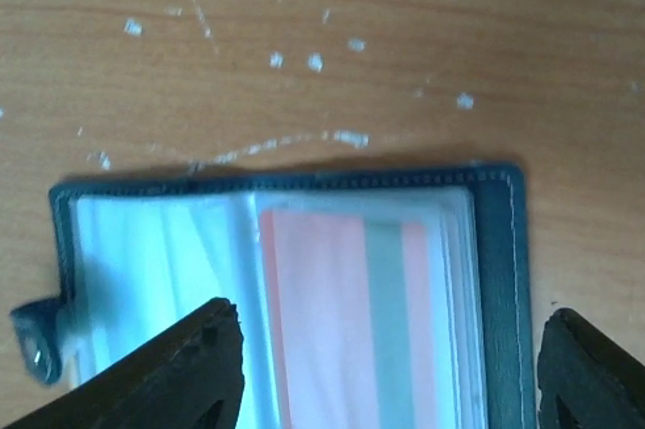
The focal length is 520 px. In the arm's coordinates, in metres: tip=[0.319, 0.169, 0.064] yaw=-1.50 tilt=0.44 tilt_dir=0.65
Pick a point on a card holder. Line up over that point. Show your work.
Card holder: at (378, 284)
Going straight down, the gripper lands at: (437, 254)
Gap right in the image ≈ -0.016 m
Gap up in the image ≈ -0.008 m
Image right, in the arm's axes = (cos(yaw), sin(yaw)) = (cos(-1.50), sin(-1.50)) = (0.071, -0.997)
Image up, in the arm's axes = (-sin(yaw), cos(yaw)) = (0.997, 0.071)
Move = gap right × image right + gap up × image up = -0.016 × (0.071, -0.997) + (-0.008) × (0.997, 0.071) = (-0.009, 0.015) m
Target = tip + move = (0.319, 0.169) + (-0.009, 0.015) = (0.310, 0.184) m
Length of the move = √((-0.009)² + 0.015²) = 0.017 m
Lined up to begin with (within 0.02 m)? 0.017 < 0.02, so yes
